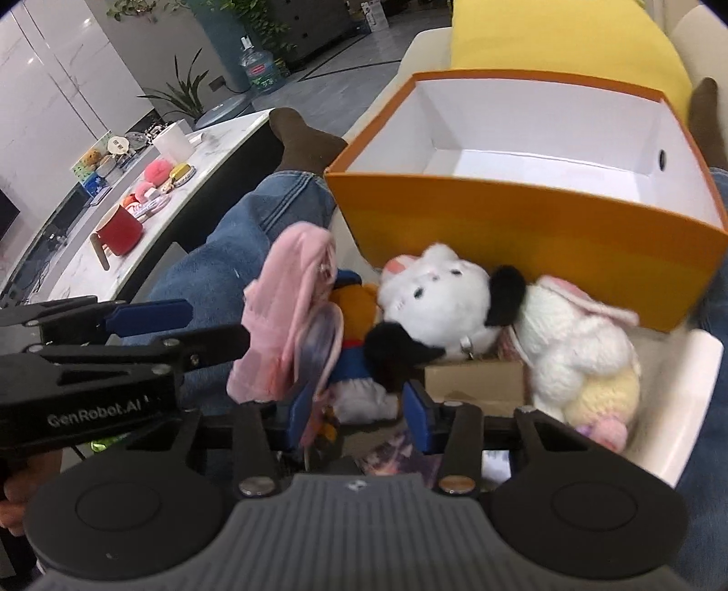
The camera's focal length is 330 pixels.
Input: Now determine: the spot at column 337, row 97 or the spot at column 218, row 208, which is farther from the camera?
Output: The spot at column 337, row 97, I'd say.
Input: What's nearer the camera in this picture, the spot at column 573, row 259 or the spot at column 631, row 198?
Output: Pretty sure it's the spot at column 573, row 259.
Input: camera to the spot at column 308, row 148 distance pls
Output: 477mm.
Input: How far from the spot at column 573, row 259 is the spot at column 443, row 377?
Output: 108mm or so.
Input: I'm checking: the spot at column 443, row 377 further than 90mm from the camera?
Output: yes
